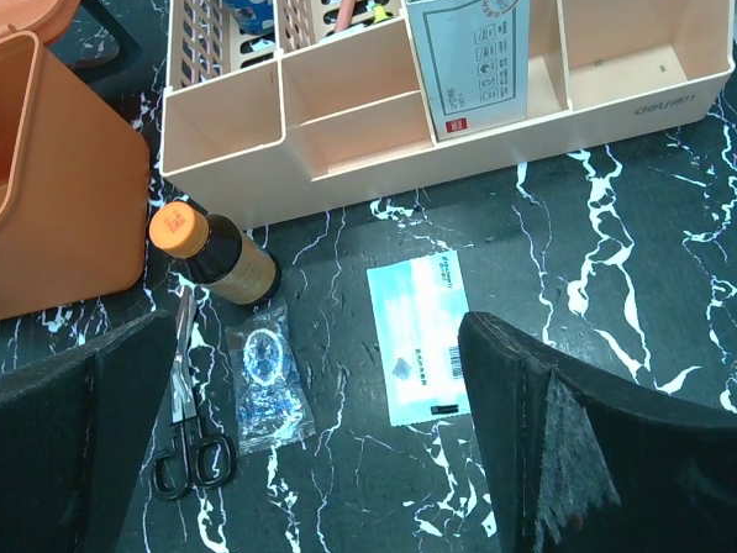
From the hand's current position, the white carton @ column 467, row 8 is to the right.
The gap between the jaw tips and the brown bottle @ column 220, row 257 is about 6 inches.
